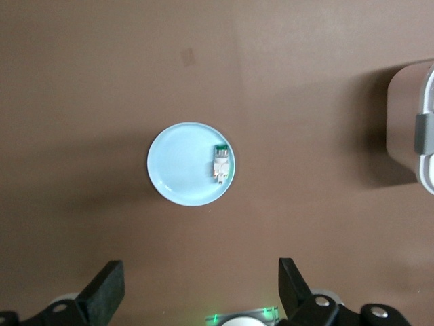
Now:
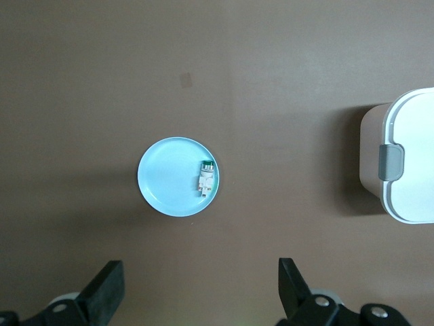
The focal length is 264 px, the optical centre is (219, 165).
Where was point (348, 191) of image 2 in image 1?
[374, 163]
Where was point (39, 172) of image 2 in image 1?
[44, 173]
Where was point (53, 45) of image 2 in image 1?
[33, 30]
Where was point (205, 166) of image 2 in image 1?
[218, 151]
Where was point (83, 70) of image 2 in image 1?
[71, 58]
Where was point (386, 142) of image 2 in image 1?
[425, 111]
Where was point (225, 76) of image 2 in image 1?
[232, 48]
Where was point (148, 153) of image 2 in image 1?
[156, 142]
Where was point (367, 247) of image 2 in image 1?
[394, 218]
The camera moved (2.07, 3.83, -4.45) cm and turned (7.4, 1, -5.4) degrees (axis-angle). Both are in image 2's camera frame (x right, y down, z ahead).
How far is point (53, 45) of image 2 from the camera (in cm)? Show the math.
Same point in image 1: (33, 30)
Lens distortion: small
Without the rotation = (33, 30) rotated by (-7.4, -1, 5.4) degrees = (49, 53)
Disparity in y = 53 - 45 = 8 px, too small to triangulate
Depth: about 56.0 cm
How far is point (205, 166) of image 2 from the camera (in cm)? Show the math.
Same point in image 1: (218, 151)
Lens distortion: small
Without the rotation = (218, 151) rotated by (-7.4, -1, 5.4) degrees = (213, 185)
Disparity in y = 185 - 166 = 19 px
Pixels from centre = 185 - 165 = 20 px
Depth = (focal length * move down - pixels from centre * move ahead) / disparity = (264 * 3.83 - 20 * (-4.45)) / 19 = (1011.12 - (-89)) / 19 = 1100.12 / 19 = 57.9 cm
